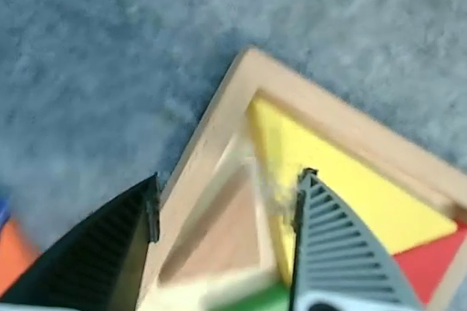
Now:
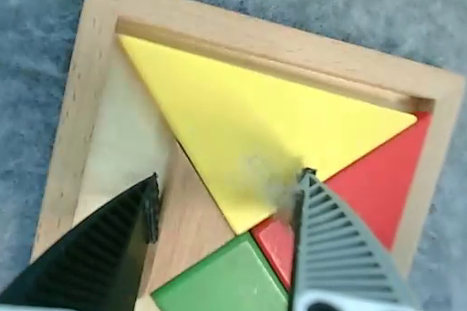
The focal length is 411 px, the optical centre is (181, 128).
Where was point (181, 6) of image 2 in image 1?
[311, 90]
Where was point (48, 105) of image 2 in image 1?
[173, 142]
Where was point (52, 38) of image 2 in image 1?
[194, 86]
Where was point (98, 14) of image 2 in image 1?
[246, 80]
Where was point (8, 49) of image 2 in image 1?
[156, 87]
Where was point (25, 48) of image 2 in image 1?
[169, 90]
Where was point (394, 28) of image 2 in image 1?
[456, 143]
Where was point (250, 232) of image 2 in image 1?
hidden
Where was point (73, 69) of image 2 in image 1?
[211, 120]
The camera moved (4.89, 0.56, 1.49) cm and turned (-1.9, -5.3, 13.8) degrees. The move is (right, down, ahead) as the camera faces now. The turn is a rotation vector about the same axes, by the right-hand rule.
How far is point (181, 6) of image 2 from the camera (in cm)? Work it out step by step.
Same point in image 1: (311, 90)
Lens distortion: small
Corrected for the turn = (311, 90) rotated by (1.9, 5.3, -13.8) degrees = (339, 39)
Parallax in x = 339 - 181 = 158 px
Pixels from centre = 339 - 181 = 158 px
Depth = (focal length * move right - pixels from centre * move ahead) / parallax = (411 * 4.89 - 158 * 1.49) / 158 = (2009.79 - 235.42) / 158 = 1774.37 / 158 = 11.2 cm
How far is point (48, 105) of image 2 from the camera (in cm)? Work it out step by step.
Same point in image 1: (173, 142)
Lens distortion: small
Corrected for the turn = (173, 142) rotated by (1.9, 5.3, -13.8) degrees = (213, 125)
Parallax in x = 213 - 48 = 165 px
Pixels from centre = 213 - 181 = 32 px
Depth = (focal length * move right - pixels from centre * move ahead) / parallax = (411 * 4.89 - 32 * 1.49) / 165 = (2009.79 - 47.68) / 165 = 1962.11 / 165 = 11.9 cm
